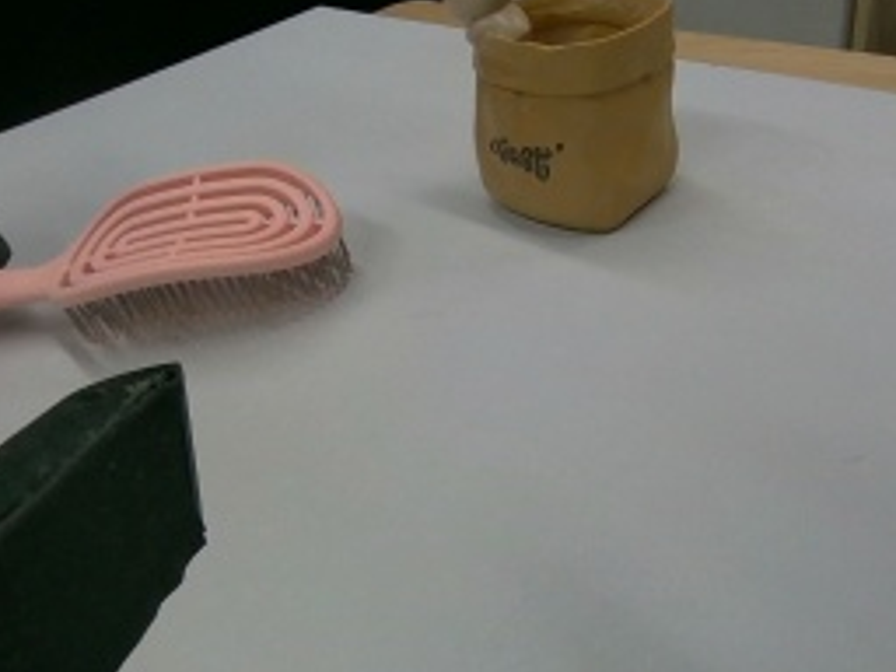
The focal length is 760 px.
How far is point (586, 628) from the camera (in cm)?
17.5
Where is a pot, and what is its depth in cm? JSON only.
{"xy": [579, 103], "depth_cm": 27.3}
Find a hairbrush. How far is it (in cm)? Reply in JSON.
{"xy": [201, 236], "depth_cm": 29.8}
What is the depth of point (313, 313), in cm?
29.6
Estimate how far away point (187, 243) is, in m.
0.294
